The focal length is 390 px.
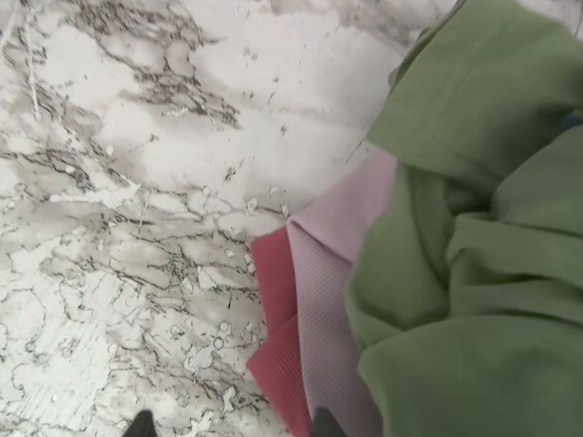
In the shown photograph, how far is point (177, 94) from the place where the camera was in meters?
0.23

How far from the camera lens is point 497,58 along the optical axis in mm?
173

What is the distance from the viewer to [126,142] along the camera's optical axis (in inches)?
8.32

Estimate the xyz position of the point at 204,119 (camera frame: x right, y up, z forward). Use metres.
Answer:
(-0.053, 0.055, 0.225)

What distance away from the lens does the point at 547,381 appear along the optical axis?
111mm

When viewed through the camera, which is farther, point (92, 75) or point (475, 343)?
point (92, 75)

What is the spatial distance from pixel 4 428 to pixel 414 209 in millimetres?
205

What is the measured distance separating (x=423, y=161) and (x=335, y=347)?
82 millimetres

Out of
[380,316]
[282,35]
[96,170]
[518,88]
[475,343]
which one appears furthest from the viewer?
[282,35]

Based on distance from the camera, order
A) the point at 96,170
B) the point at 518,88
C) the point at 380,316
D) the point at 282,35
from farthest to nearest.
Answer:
1. the point at 282,35
2. the point at 96,170
3. the point at 518,88
4. the point at 380,316

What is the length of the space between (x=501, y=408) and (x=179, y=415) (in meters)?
0.14

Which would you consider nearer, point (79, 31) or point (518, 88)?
point (518, 88)

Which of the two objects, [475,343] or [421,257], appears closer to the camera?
[475,343]

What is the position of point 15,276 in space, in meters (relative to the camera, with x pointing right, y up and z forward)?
(-0.142, -0.028, 0.183)

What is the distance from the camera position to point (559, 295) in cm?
11.8

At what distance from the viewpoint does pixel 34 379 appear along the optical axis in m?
0.17

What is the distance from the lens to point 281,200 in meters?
0.22

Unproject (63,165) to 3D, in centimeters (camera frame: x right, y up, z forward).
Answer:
(-12.7, 2.8, 20.1)

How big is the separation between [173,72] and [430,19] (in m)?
0.18

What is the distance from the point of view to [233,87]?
0.766ft

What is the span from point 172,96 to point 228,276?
0.347 feet

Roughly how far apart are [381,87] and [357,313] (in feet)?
0.51

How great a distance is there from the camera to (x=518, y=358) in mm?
114
